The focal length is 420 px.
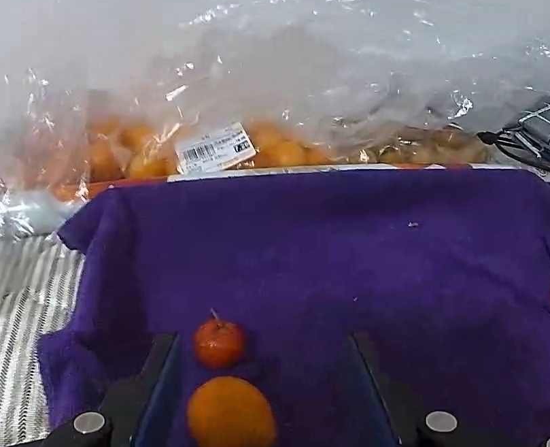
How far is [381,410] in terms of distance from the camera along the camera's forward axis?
8.2cm

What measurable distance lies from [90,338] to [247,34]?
0.286 m

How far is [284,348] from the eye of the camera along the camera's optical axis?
0.196 metres

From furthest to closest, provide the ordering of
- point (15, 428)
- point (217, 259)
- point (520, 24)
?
point (520, 24), point (217, 259), point (15, 428)

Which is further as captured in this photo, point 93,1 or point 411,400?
point 93,1

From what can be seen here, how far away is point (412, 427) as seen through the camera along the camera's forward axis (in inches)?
2.95

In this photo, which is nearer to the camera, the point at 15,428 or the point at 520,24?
the point at 15,428

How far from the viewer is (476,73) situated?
0.326m

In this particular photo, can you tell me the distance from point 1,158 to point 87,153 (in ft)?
0.229

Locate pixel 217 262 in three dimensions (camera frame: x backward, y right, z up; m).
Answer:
(-0.243, -0.034, -0.023)

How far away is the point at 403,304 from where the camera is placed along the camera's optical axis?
8.78 inches

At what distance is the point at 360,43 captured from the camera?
13.57 inches

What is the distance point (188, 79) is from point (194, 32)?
5.0cm

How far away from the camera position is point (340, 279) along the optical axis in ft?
0.780

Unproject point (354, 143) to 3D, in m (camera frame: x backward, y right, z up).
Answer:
(-0.337, 0.066, 0.066)

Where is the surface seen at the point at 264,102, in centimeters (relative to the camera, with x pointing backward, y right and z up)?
(-34.0, -0.9, 10.1)

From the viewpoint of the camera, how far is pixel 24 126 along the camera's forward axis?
0.268 metres

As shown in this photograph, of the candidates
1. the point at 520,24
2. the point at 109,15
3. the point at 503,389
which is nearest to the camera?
the point at 503,389

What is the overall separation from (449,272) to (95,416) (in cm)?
22.6

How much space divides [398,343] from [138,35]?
326mm

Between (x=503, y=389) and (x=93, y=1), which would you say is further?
(x=93, y=1)

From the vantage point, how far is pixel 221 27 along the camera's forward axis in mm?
338

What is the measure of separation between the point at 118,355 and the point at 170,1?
30.3 centimetres
